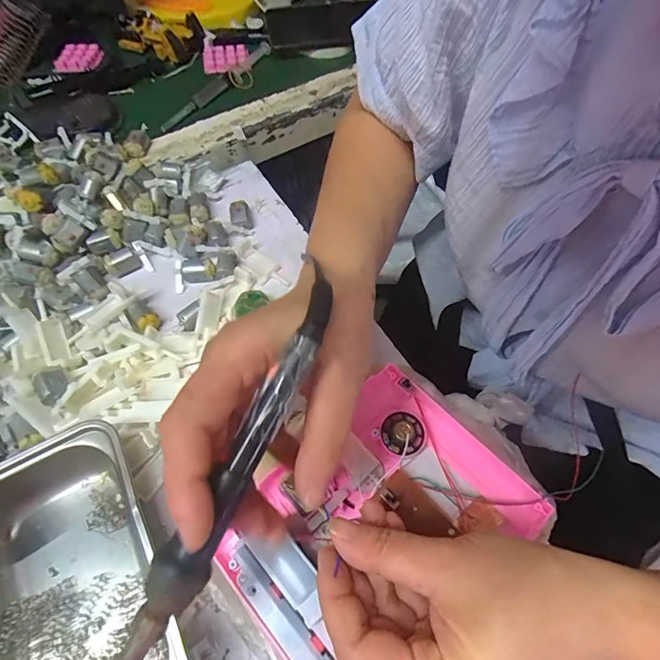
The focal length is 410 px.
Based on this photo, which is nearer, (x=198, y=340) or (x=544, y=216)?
(x=544, y=216)

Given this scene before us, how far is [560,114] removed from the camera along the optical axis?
0.687ft

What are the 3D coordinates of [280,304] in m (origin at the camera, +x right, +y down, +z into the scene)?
(-0.023, -0.012, 0.195)

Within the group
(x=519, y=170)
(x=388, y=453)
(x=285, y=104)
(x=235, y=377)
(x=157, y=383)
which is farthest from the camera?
(x=285, y=104)

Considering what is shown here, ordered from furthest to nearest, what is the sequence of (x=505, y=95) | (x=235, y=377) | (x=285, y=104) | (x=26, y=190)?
(x=285, y=104) > (x=26, y=190) > (x=505, y=95) > (x=235, y=377)

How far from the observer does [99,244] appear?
0.375m

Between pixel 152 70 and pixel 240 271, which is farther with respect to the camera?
pixel 152 70

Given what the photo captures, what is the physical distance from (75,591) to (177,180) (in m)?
0.353

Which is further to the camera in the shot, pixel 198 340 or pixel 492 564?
pixel 198 340

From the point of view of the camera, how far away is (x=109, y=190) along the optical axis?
384mm

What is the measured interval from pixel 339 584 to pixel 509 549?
0.075 m

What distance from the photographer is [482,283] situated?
0.962 ft

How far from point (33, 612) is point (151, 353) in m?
0.176

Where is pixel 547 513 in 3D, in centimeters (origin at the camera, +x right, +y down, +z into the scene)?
(12.8, 10.8, 24.3)

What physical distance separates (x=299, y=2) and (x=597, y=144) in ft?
1.983

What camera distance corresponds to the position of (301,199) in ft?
3.322

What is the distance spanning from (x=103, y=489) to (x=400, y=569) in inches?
8.40

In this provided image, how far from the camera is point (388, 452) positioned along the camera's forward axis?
0.266m

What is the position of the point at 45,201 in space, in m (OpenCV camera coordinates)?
(-0.256, -0.116, 0.371)

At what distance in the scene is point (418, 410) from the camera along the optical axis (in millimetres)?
278

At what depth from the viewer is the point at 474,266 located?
0.975 feet

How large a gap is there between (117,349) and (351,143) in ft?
0.815

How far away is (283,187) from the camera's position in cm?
97.9
